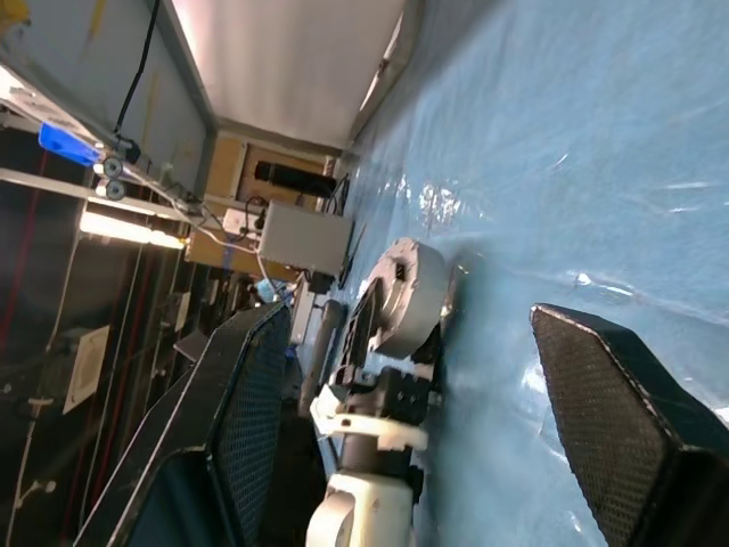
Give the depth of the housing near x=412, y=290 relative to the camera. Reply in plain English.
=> The depth is 30.6 centimetres.
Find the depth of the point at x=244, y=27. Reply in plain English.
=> It's 86.2 centimetres away.
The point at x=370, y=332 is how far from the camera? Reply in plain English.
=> Roughly 32.9 centimetres from the viewpoint.
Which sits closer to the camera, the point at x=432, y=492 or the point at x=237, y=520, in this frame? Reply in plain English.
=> Pretty sure it's the point at x=237, y=520.
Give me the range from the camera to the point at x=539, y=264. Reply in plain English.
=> Roughly 23.9 centimetres from the viewpoint.
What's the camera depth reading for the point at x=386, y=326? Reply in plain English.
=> The depth is 32.4 centimetres.
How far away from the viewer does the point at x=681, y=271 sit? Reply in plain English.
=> About 15.5 centimetres from the camera.
